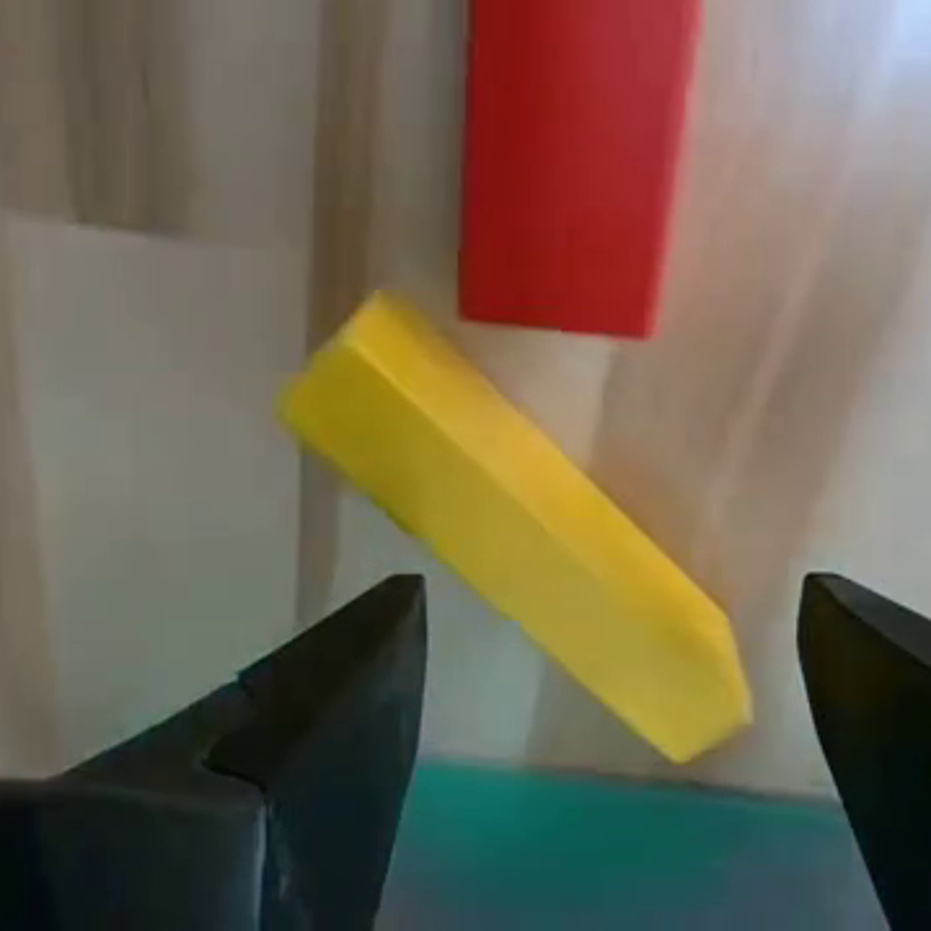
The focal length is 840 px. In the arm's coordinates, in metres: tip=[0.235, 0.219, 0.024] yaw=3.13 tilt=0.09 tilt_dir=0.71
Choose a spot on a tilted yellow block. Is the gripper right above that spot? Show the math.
Tilted yellow block: pixel (518, 526)
Going straight down, the gripper lands at: (611, 608)
Offset right in the picture ~ -0.012 m
Offset up in the picture ~ 0.012 m
Picture right, in the arm's axes = (cos(yaw), sin(yaw)) = (cos(3.13), sin(3.13)) = (-1.000, 0.012)
Picture up, in the arm's axes = (-sin(yaw), cos(yaw)) = (-0.012, -1.000)
Move = offset right * picture right + offset up * picture up = -0.012 * (-1.000, 0.012) + 0.012 * (-0.012, -1.000) = (0.012, -0.012) m
Goal = tip + move = (0.235, 0.219) + (0.012, -0.012) = (0.247, 0.207) m
Distance to move = sqrt(0.012**2 + (-0.012)**2) = 0.017 m
Lined up (within 0.02 m)? 0.017 < 0.02, so yes
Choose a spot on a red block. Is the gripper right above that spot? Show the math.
Red block: pixel (577, 161)
Going straight down, the gripper lands at: (611, 608)
Offset right in the picture ~ -0.006 m
Offset up in the picture ~ 0.055 m
Picture right, in the arm's axes = (cos(yaw), sin(yaw)) = (cos(3.13), sin(3.13)) = (-1.000, 0.012)
Picture up, in the arm's axes = (-sin(yaw), cos(yaw)) = (-0.012, -1.000)
Move = offset right * picture right + offset up * picture up = -0.006 * (-1.000, 0.012) + 0.055 * (-0.012, -1.000) = (0.005, -0.055) m
Goal = tip + move = (0.235, 0.219) + (0.005, -0.055) = (0.240, 0.164) m
Distance to move = sqrt(0.005**2 + (-0.055)**2) = 0.055 m
Lined up (within 0.02 m)? 0.055 >= 0.02, so no
